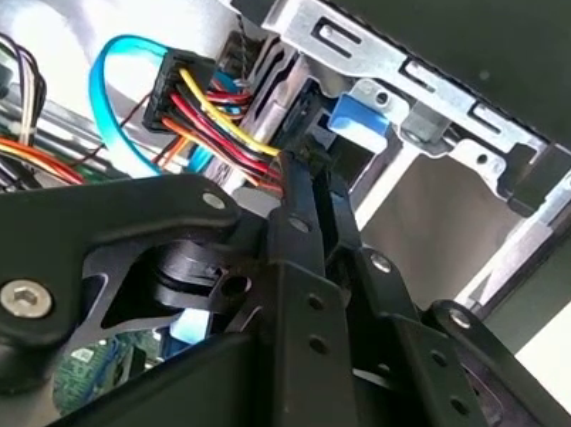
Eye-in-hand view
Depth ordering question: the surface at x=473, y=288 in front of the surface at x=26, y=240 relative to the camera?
no
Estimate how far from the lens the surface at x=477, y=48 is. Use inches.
5.3 inches
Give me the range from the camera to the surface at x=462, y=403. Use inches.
3.4 inches
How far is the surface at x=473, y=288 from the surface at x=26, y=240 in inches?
5.4 inches
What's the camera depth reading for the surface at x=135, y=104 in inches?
12.3 inches
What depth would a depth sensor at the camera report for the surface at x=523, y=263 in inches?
6.7 inches
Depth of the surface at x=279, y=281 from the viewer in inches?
3.8 inches
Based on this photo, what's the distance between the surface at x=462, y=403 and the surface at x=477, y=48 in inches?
3.3 inches
